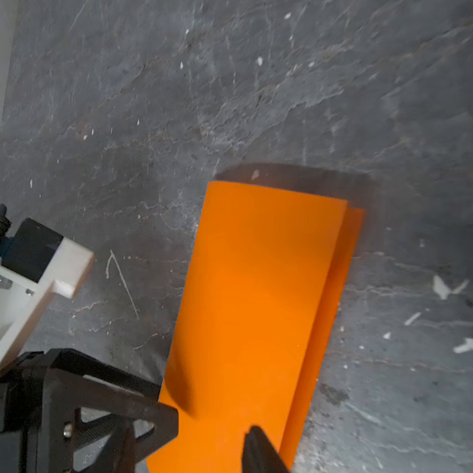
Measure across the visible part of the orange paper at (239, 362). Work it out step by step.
True size ≈ 9.1 cm
Endpoints: (171, 346), (315, 380)
Size in pixels = sqrt((315 - 171)^2 + (380 - 346)^2) = 148 px
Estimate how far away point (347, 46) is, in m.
0.17
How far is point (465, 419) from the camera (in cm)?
13.3
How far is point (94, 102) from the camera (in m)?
0.33
